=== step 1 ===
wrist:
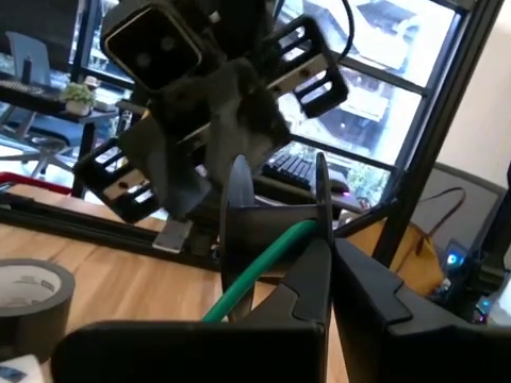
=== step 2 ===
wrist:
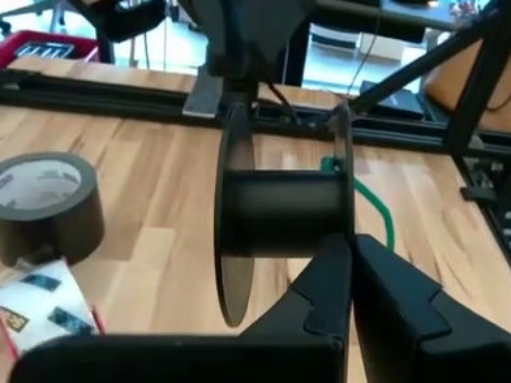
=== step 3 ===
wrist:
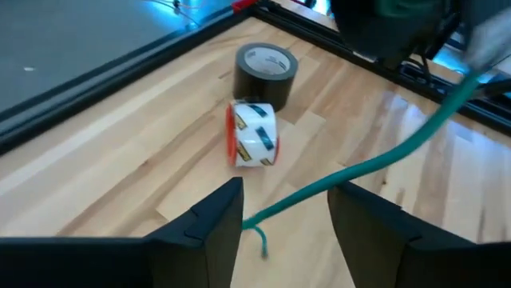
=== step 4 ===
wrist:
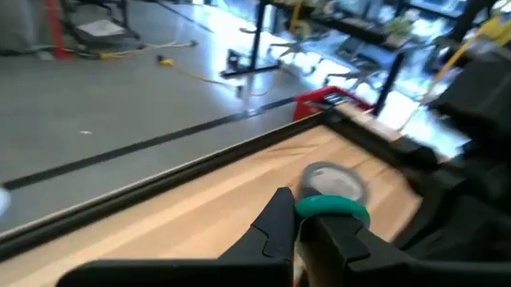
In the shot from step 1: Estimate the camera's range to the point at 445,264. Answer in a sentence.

It's roughly 1.40 m from the lens.

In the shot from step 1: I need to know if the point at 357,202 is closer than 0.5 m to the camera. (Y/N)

N

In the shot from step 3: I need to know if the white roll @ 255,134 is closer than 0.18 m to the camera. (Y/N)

N

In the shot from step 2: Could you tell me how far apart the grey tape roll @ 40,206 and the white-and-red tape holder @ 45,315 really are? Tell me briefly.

Looks like 0.15 m.

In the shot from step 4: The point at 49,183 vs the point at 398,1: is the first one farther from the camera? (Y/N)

N

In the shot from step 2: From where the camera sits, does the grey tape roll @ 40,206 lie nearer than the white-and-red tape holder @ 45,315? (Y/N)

N

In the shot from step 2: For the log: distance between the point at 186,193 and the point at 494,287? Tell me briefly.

About 0.40 m.

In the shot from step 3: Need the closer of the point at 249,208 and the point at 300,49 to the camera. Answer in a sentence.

The point at 249,208 is nearer.

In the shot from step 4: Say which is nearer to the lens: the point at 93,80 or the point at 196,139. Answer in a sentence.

The point at 196,139 is closest.

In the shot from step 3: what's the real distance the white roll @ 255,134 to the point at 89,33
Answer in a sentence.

They're about 2.35 m apart.

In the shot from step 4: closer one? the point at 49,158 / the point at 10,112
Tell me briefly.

The point at 49,158, I think.

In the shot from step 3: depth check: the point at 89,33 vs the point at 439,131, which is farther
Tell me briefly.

Looks like the point at 89,33.

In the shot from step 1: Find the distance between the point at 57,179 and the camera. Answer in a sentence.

That's 3.00 m.

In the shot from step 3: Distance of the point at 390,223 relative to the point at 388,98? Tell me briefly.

About 0.56 m.

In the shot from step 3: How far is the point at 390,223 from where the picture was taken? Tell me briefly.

0.06 m.

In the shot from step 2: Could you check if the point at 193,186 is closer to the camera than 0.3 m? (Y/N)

N

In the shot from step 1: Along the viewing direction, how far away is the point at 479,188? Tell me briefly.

Maybe 1.36 m.

